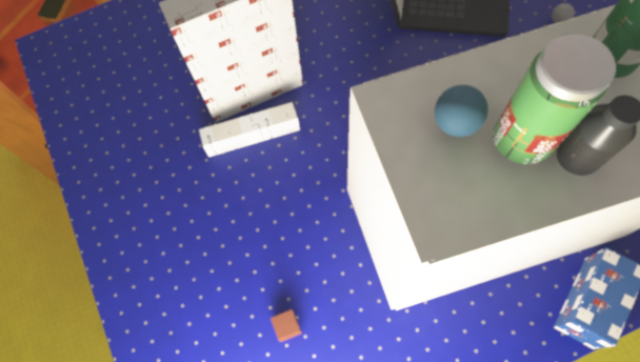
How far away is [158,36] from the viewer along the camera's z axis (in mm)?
1091

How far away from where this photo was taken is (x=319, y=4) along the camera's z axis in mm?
1103

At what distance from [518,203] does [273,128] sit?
1.686 feet

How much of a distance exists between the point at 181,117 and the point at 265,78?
0.196 meters

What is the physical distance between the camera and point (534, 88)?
469 millimetres

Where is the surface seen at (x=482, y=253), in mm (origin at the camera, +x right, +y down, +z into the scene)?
(182, 81, 574)

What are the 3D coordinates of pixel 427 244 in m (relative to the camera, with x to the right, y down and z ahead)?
(0.115, 0.068, 0.546)

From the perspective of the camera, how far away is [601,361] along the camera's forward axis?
1637 millimetres

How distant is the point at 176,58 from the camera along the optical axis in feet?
3.503

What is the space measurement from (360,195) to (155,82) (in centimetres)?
52.2

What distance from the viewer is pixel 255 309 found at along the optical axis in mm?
865

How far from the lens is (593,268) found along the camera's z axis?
2.669 ft

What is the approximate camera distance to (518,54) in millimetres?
630

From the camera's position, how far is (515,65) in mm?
625

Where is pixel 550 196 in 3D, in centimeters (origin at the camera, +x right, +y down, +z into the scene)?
(24.9, 1.7, 56.1)
